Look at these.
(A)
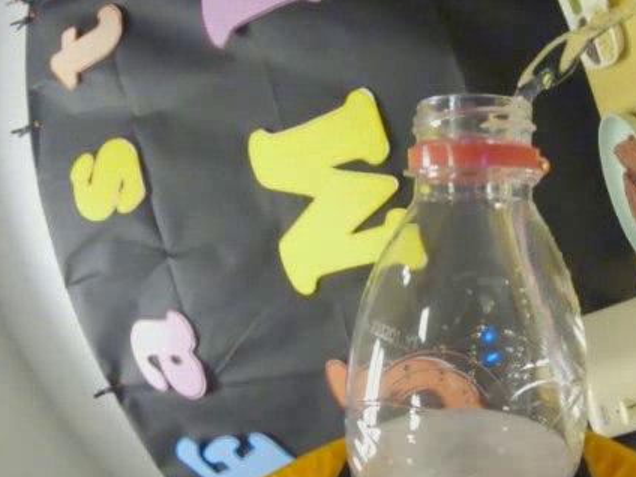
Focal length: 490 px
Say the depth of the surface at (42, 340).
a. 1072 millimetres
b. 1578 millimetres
b
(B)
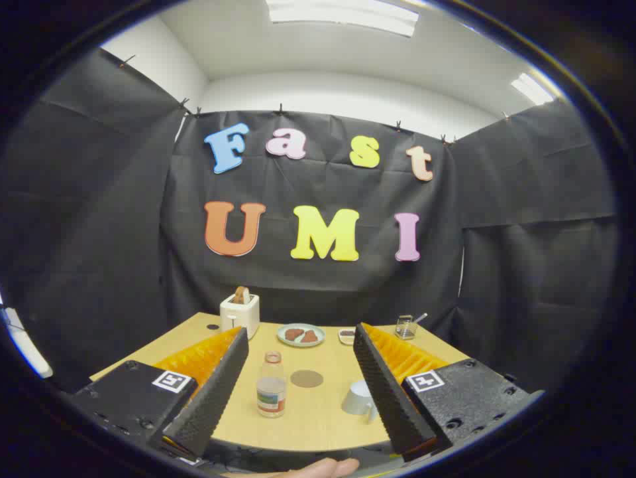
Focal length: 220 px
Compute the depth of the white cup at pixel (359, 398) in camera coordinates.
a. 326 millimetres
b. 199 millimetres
a
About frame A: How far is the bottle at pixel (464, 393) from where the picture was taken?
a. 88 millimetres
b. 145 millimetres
a
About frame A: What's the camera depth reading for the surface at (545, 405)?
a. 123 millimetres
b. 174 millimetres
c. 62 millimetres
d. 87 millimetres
d
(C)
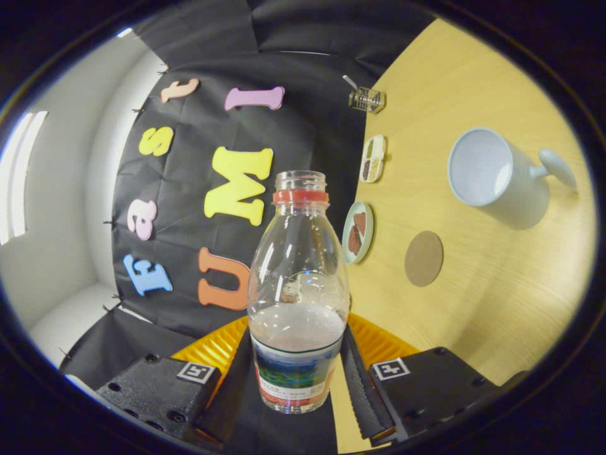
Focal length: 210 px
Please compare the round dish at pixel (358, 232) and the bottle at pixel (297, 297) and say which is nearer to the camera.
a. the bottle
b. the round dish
a
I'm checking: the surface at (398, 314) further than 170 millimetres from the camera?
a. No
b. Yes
b
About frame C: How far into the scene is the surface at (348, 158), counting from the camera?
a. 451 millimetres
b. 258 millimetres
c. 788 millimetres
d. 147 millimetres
c
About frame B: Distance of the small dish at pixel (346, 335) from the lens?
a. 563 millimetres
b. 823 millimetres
b
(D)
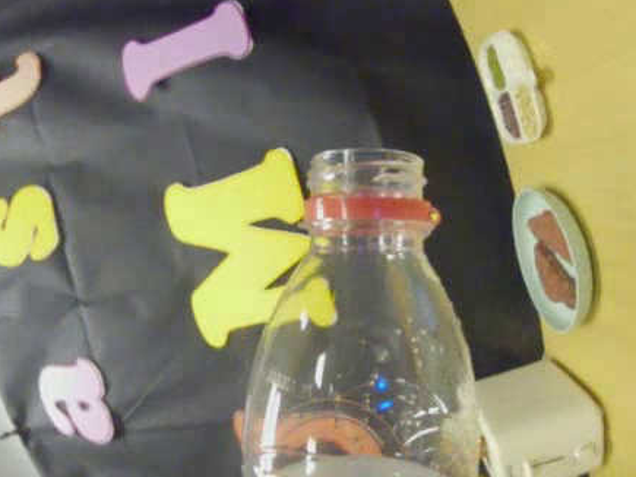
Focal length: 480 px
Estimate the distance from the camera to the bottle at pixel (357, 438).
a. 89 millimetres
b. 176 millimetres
a
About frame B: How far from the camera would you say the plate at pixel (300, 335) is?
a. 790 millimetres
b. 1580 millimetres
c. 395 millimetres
a
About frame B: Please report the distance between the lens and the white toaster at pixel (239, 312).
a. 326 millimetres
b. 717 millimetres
b
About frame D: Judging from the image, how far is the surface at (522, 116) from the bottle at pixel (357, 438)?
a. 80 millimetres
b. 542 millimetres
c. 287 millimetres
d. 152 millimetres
b
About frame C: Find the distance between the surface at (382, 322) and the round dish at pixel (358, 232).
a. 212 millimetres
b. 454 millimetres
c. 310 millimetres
c
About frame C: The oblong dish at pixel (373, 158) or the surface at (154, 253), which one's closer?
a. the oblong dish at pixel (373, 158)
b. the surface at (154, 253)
a
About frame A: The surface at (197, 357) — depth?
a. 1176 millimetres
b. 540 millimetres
a
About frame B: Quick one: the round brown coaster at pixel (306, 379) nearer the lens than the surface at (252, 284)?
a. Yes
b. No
a
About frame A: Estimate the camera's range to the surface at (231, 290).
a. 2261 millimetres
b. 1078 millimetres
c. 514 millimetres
b
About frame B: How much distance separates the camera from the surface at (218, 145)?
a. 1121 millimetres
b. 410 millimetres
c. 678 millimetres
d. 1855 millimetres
a
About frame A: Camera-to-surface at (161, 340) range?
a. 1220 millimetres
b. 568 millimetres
a
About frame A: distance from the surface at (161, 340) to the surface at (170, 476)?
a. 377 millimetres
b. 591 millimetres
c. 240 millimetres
b
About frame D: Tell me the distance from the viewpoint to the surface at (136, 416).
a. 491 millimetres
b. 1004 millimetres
b
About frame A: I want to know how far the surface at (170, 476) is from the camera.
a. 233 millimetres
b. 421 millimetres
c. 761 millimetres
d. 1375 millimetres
d
